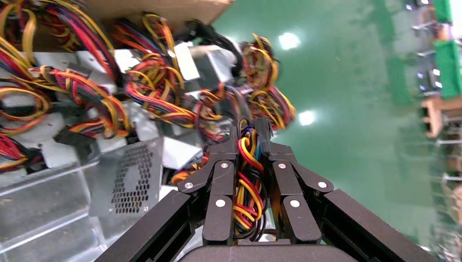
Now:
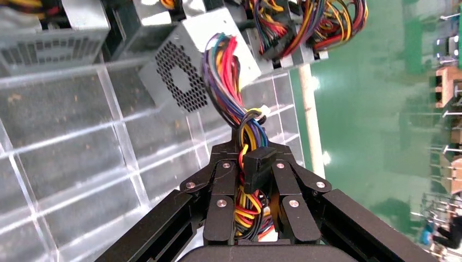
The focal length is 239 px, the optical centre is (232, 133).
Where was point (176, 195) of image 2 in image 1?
on the gripper
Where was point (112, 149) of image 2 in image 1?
[87, 232]
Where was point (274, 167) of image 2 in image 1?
on the gripper
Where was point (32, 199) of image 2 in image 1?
out of view
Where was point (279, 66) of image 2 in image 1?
hidden
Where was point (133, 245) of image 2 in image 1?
on the gripper
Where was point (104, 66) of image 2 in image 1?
[81, 166]
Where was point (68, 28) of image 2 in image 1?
[46, 168]
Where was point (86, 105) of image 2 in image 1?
[65, 198]
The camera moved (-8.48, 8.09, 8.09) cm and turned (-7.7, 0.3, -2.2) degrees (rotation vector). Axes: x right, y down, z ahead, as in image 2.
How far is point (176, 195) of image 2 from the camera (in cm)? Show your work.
Same point in image 1: it moves with the camera, so can't triangulate
Estimated depth ≈ 10.1 cm
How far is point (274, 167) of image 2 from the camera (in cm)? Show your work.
Same point in image 1: it moves with the camera, so can't triangulate
Estimated depth ≈ 12.1 cm
